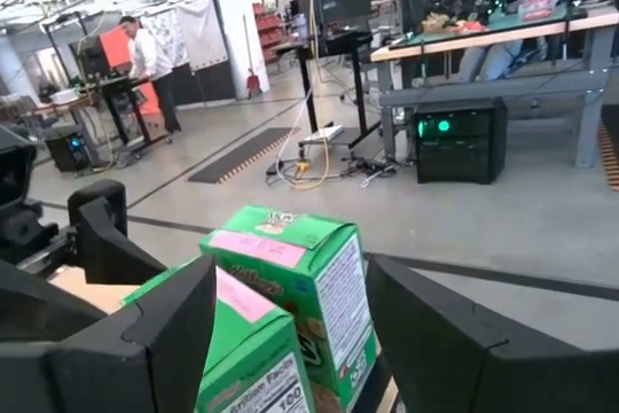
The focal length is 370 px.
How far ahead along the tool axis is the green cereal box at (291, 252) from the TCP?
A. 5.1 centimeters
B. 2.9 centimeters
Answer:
A.
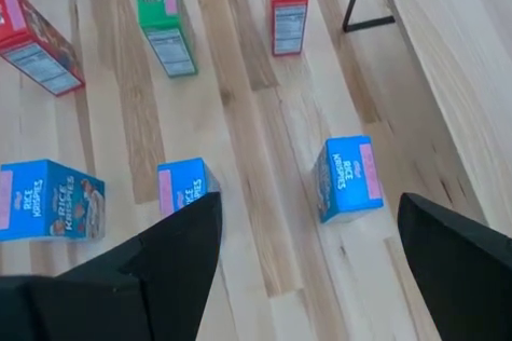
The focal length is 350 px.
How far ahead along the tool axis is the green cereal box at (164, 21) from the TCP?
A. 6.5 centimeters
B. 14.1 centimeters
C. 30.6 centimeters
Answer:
C.
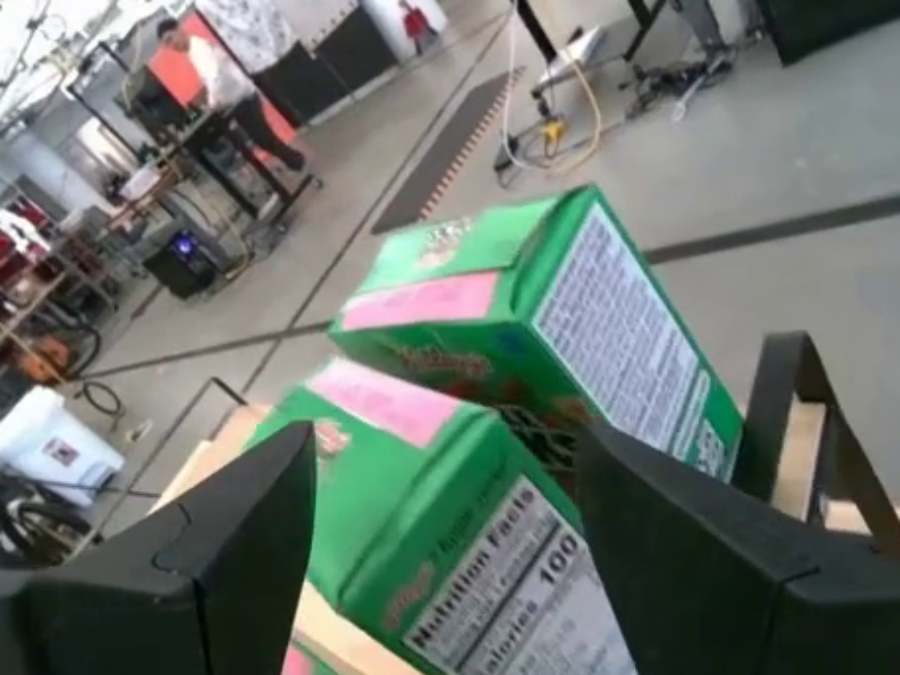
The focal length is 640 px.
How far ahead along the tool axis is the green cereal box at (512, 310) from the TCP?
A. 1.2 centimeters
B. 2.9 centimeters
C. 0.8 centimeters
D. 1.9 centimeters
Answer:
B.
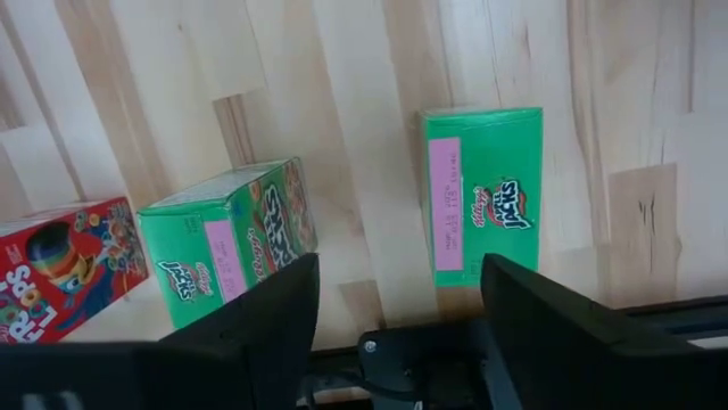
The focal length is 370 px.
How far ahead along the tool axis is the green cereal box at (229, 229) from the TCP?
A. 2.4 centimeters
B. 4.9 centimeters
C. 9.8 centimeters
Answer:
B.
